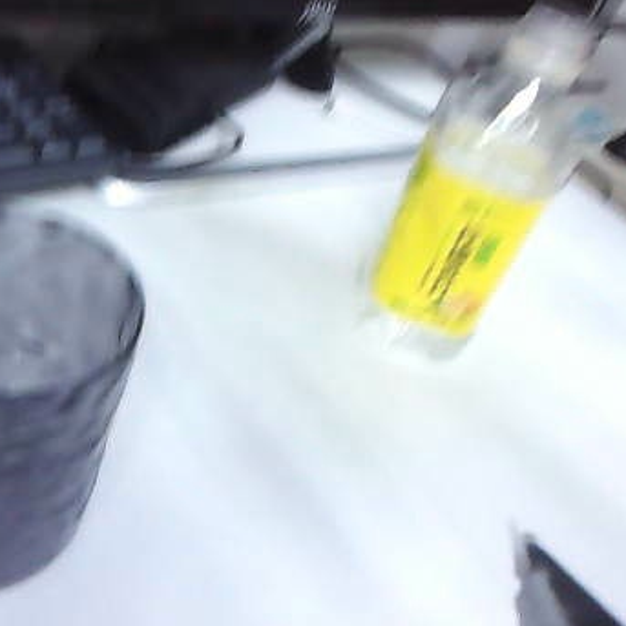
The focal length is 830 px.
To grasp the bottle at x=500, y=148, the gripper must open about 55 mm.
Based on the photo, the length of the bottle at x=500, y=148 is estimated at 165 mm.
